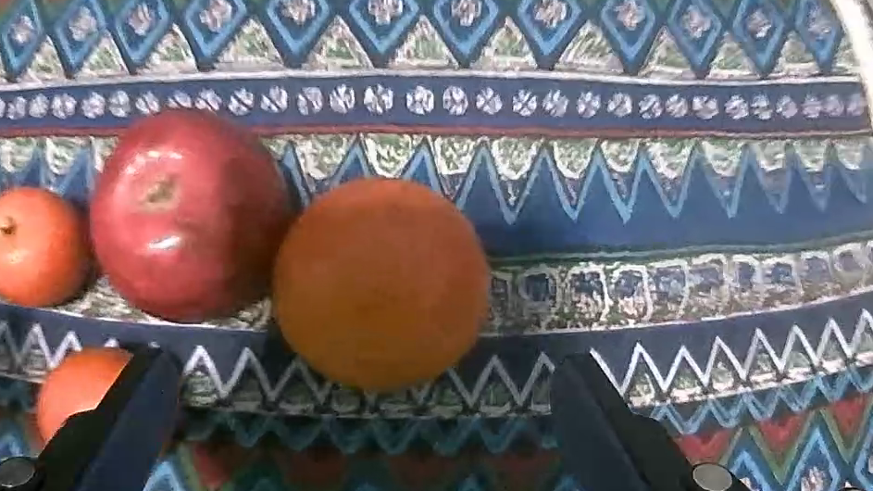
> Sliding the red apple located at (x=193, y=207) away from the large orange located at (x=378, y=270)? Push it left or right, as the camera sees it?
Left.
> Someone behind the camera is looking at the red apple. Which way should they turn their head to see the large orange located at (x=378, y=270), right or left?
Right.
